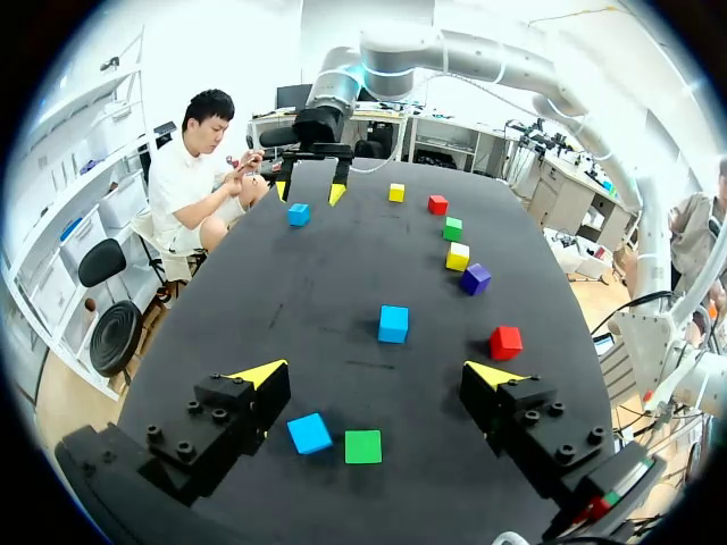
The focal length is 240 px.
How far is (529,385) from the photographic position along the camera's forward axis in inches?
2.53

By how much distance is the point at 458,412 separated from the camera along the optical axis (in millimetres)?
212

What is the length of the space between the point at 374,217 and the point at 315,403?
13.85 inches

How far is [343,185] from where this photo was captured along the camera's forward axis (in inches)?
14.82

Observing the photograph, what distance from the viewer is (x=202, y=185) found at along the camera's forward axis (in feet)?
2.749

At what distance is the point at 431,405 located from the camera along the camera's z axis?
21.8 cm

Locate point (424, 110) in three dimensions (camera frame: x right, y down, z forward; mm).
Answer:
(560, -1883, 2179)

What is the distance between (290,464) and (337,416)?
0.238 ft

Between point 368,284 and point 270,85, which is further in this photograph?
point 270,85

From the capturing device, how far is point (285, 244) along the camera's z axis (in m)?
0.386

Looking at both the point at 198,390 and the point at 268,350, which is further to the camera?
the point at 268,350

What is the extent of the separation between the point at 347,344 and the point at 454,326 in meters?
0.137

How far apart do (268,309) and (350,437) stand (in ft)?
0.638

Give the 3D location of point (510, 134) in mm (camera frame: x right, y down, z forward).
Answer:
(1464, -1543, 1930)

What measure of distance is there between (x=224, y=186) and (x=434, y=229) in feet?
3.525

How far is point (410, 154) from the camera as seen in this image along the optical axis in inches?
92.86

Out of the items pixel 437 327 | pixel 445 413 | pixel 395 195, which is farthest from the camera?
pixel 395 195

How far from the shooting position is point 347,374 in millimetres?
240

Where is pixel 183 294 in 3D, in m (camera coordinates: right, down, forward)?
(-0.304, 0.027, 0.291)

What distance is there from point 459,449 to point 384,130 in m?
2.544

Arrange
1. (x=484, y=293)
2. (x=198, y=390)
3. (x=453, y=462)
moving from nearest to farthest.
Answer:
(x=198, y=390), (x=453, y=462), (x=484, y=293)

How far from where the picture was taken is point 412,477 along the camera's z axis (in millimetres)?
163

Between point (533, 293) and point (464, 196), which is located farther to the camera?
point (464, 196)
